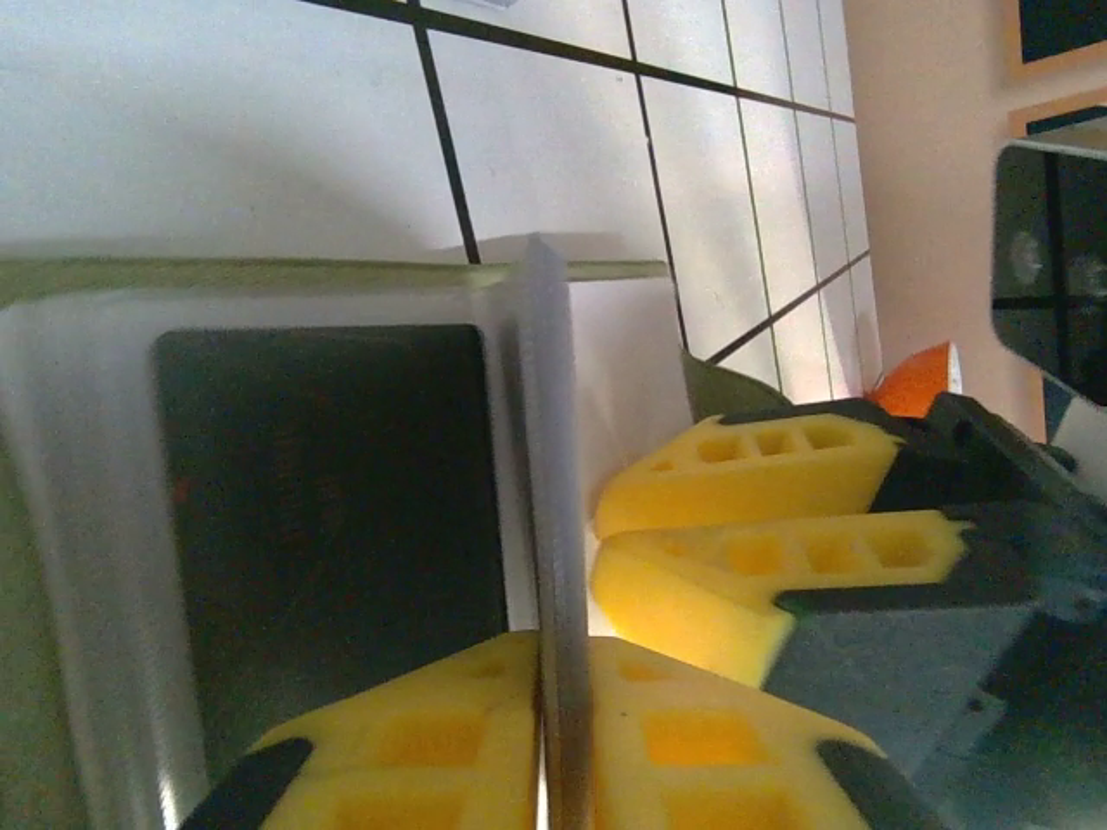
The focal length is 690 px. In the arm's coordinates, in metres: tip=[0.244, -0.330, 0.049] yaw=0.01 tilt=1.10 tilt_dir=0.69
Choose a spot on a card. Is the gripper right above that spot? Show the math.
Card: pixel (331, 521)
Going straight down, the gripper lands at: (386, 642)
Gap right in the image: about -0.012 m
Gap up in the image: about 0.020 m
Image right, in the arm's axes = (cos(yaw), sin(yaw)) = (cos(0.01), sin(0.01)) = (1.000, 0.010)
Image up, in the arm's axes = (-sin(yaw), cos(yaw)) = (-0.010, 1.000)
Move = gap right * image right + gap up * image up = -0.012 * (1.000, 0.010) + 0.020 * (-0.010, 1.000) = (-0.012, 0.020) m
Goal = tip + move = (0.244, -0.330) + (-0.012, 0.020) = (0.232, -0.310) m
Length of the move = sqrt((-0.012)^2 + 0.020^2) = 0.023 m
Lined up (within 0.02 m)? 0.023 >= 0.02, so no
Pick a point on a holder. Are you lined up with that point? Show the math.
Holder: pixel (623, 346)
Going straight down, the gripper lands at: (386, 642)
Gap right in the image: about 0.087 m
Gap up in the image: about 0.068 m
Image right, in the arm's axes = (cos(yaw), sin(yaw)) = (cos(0.01), sin(0.01)) = (1.000, 0.010)
Image up, in the arm's axes = (-sin(yaw), cos(yaw)) = (-0.010, 1.000)
Move = gap right * image right + gap up * image up = 0.087 * (1.000, 0.010) + 0.068 * (-0.010, 1.000) = (0.086, 0.069) m
Goal = tip + move = (0.244, -0.330) + (0.086, 0.069) = (0.330, -0.261) m
Length of the move = sqrt(0.086^2 + 0.069^2) = 0.110 m
Lined up (within 0.02 m)? 0.110 >= 0.02, so no
